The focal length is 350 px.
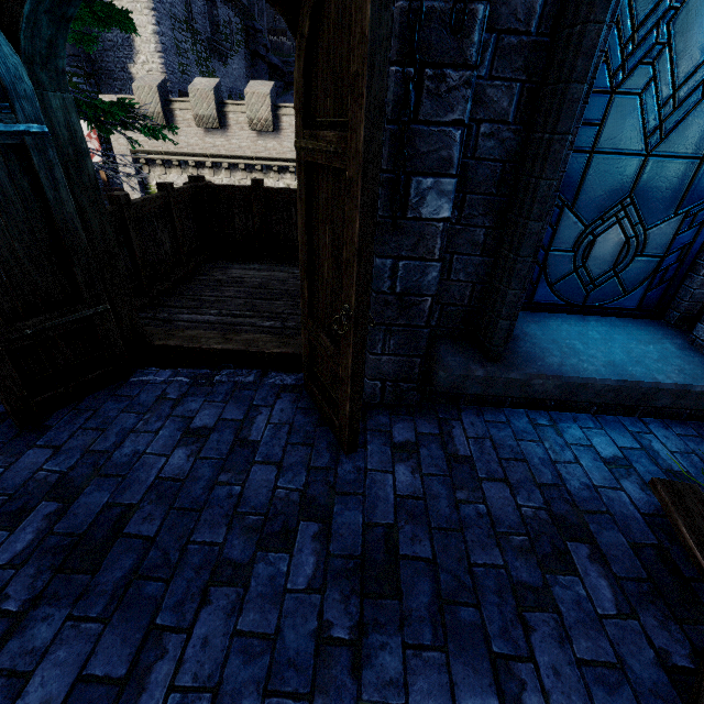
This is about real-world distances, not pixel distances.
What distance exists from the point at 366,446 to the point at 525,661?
1359mm

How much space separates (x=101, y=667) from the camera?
1.44 metres

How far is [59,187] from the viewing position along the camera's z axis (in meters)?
2.24

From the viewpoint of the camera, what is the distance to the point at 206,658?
1.47m

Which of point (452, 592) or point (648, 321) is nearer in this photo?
point (452, 592)

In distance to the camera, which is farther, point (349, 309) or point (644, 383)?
point (644, 383)

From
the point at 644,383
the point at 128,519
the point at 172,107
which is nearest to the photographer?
the point at 128,519

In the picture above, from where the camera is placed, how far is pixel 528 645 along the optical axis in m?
1.57

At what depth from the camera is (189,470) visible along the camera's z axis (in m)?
2.27

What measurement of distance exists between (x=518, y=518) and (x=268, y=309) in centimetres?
336

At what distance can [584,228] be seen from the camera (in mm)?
2541

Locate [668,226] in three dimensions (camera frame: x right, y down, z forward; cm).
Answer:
(225, -90, 251)

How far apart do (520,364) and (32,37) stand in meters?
3.54

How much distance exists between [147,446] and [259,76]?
5078 cm

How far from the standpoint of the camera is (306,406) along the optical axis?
284 centimetres

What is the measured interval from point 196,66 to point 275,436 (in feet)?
119

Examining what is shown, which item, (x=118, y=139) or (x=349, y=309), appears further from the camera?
(x=118, y=139)

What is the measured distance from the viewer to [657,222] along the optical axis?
2498 mm

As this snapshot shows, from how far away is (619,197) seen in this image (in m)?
2.43

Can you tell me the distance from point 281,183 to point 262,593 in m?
23.4

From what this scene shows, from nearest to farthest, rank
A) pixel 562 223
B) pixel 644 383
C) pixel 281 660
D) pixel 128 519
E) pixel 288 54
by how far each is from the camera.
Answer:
pixel 281 660 → pixel 128 519 → pixel 644 383 → pixel 562 223 → pixel 288 54

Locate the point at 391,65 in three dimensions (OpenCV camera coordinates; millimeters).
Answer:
(197, -1449, 1780)

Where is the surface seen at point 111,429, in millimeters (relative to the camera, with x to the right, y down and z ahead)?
(-1731, 559, 2535)
